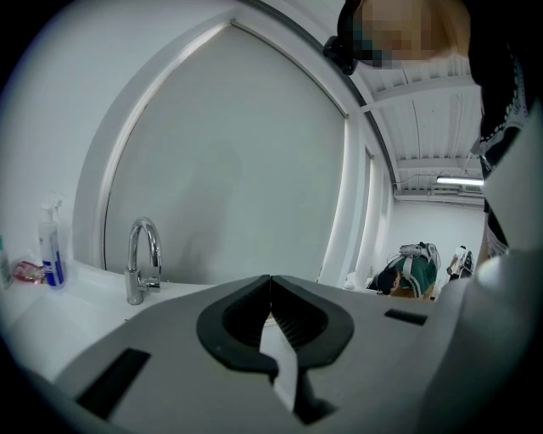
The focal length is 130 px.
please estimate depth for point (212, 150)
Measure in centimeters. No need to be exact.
52 cm
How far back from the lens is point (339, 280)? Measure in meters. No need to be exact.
1.04 m
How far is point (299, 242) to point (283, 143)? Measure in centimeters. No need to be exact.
68 cm
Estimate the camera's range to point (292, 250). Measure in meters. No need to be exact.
0.90 m
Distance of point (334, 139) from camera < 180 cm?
yes
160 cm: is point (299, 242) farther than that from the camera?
no
